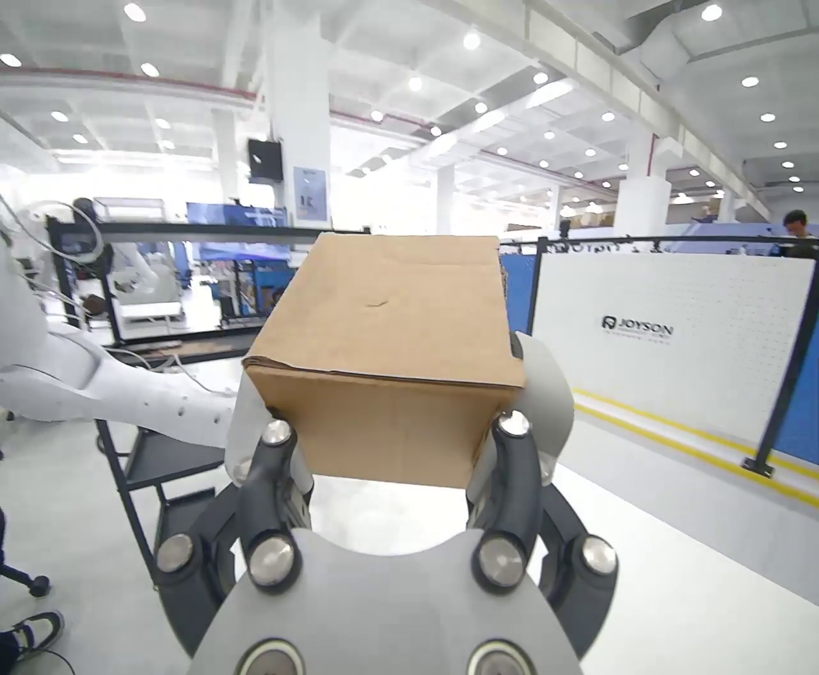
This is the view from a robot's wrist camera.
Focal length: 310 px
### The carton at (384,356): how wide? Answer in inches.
3.1 in

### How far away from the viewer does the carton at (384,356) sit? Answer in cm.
8.7 cm

